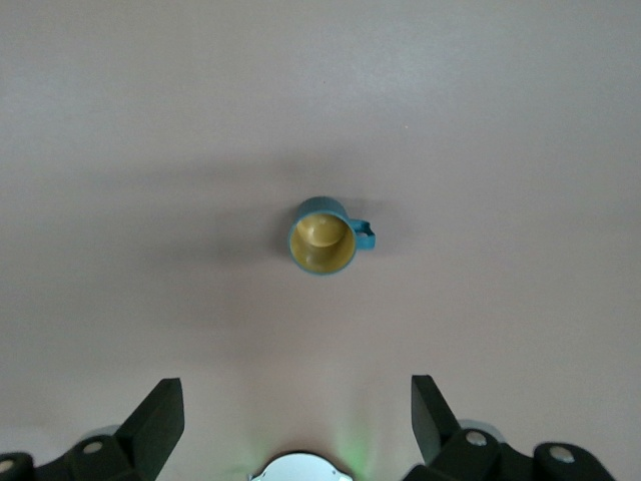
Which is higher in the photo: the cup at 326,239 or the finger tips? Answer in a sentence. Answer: In the photo, the cup at 326,239 appears higher than the finger tips.
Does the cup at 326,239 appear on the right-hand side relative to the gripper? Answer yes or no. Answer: yes
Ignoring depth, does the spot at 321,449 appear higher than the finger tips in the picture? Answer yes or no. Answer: No.
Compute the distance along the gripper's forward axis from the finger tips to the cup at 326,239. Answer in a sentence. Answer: The axial distance from the jaws to the cup at 326,239 is 15.5 inches.
